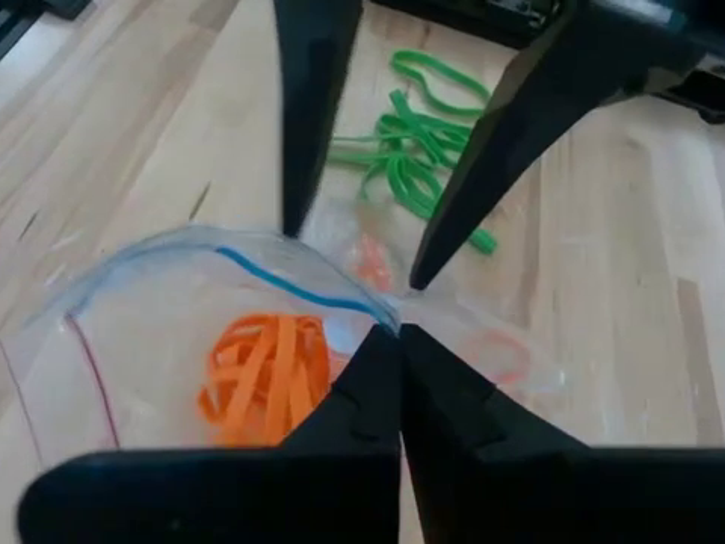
Depth of the spot at (441,85) from the viewer?
[1] 63.6 centimetres [2] 17.1 centimetres [3] 32.9 centimetres
3

Depth of the spot at (185,506) from the viewer?
[1] 7.9 centimetres [2] 3.6 centimetres [3] 1.6 centimetres [4] 0.7 centimetres
2

Depth of the spot at (188,162) from the viewer?
[1] 25.9 centimetres [2] 17.4 centimetres [3] 11.7 centimetres [4] 38.4 centimetres
1

Depth of the spot at (243,133) from the viewer?
[1] 60.2 centimetres [2] 27.6 centimetres
2

Depth of the spot at (568,296) from the viewer?
[1] 56.4 centimetres [2] 27.1 centimetres [3] 117.4 centimetres [4] 13.0 centimetres
2

